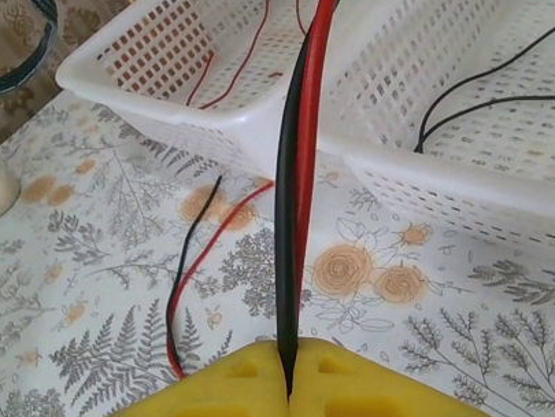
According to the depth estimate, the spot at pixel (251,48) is 23 inches from the camera.
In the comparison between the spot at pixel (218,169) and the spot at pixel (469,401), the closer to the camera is the spot at pixel (469,401).
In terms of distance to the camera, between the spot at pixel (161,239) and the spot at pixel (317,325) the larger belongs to the spot at pixel (161,239).
